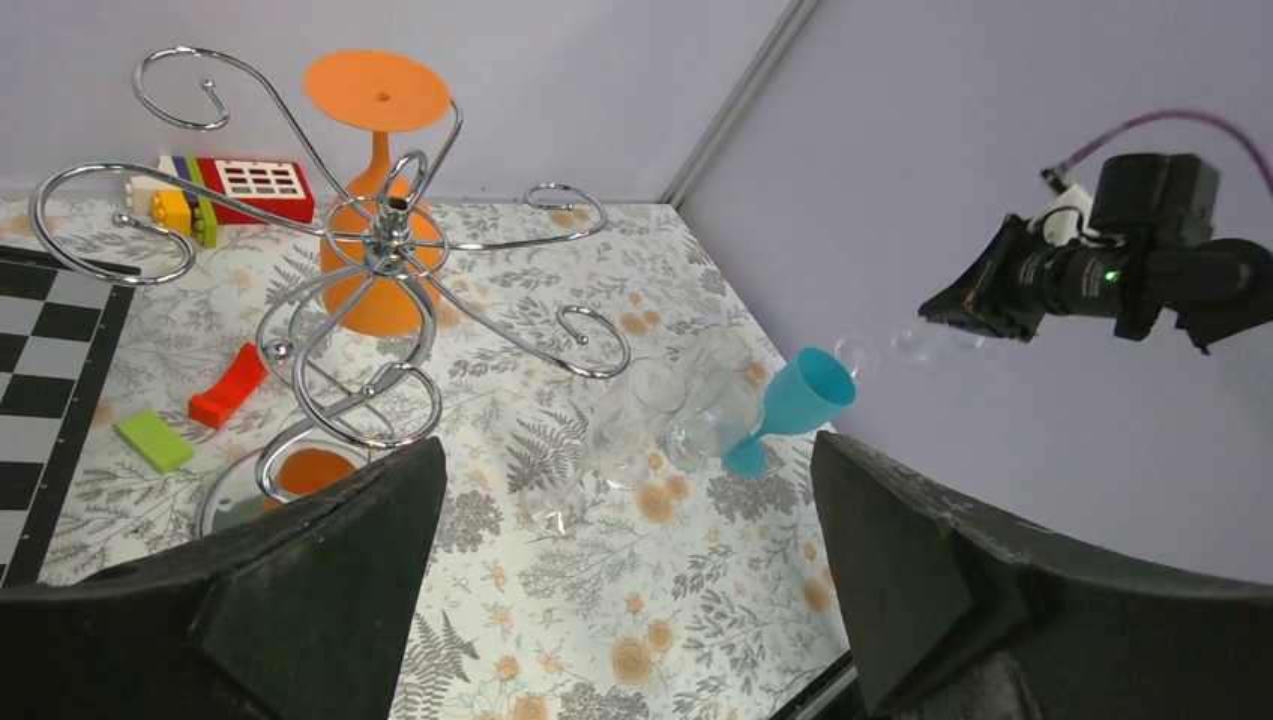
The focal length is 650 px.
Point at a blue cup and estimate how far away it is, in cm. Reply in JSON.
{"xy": [811, 390], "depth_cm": 67.7}
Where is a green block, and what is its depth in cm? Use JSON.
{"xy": [156, 443], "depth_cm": 48.9}
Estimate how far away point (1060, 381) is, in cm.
75.1
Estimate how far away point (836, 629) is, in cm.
71.7
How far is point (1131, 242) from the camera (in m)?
0.469
